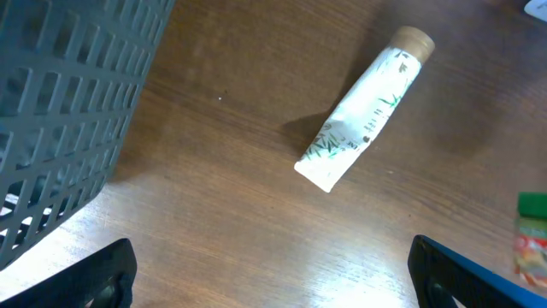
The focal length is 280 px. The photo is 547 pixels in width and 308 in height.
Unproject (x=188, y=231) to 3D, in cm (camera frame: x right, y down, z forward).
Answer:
(-11.7, 10.5, 37.7)

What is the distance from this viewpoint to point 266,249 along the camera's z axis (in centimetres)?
38.5

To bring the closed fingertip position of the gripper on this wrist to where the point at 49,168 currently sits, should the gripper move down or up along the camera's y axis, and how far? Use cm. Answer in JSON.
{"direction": "up", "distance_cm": 2.3}

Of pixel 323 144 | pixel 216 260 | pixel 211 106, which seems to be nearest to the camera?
pixel 323 144

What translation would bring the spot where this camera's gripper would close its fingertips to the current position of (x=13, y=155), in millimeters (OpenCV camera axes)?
(-152, -33, 66)

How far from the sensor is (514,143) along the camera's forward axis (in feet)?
1.223

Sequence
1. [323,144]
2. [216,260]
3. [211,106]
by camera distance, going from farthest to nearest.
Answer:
[216,260]
[211,106]
[323,144]

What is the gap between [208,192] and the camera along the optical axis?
370 mm

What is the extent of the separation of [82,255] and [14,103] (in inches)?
12.18

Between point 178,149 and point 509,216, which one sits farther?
point 509,216

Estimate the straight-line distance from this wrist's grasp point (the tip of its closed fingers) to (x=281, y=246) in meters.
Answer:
0.305

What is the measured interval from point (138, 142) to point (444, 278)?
36.2cm

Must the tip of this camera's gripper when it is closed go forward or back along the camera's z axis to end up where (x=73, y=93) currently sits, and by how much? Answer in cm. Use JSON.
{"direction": "forward", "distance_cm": 10.2}

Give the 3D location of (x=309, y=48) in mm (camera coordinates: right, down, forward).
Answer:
(44, -133, 346)

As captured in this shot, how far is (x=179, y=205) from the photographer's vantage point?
37.2 cm

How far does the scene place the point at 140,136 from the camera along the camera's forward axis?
0.356 m

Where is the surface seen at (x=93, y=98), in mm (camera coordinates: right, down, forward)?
(-149, -46, 227)

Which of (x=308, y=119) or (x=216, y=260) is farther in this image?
(x=216, y=260)

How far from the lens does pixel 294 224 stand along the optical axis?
0.381 metres

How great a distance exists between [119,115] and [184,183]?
117mm

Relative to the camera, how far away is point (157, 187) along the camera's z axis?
0.367 m

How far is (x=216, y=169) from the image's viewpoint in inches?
14.41

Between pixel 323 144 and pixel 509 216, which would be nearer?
pixel 323 144

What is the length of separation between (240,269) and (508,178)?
393 millimetres

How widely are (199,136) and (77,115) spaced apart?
0.517ft

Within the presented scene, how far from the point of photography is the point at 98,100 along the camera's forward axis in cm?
23.6

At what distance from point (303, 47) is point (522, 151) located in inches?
13.01
